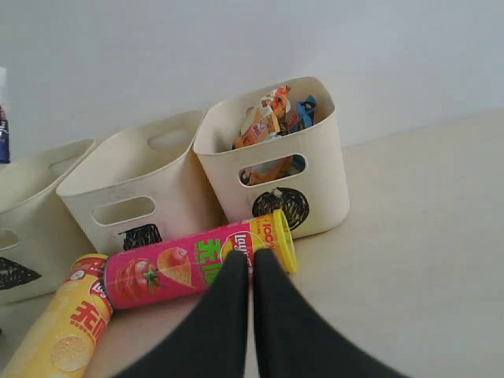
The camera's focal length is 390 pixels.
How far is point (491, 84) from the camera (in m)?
0.613
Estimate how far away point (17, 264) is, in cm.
51.6
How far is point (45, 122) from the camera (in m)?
0.677
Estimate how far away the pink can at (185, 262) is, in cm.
43.5
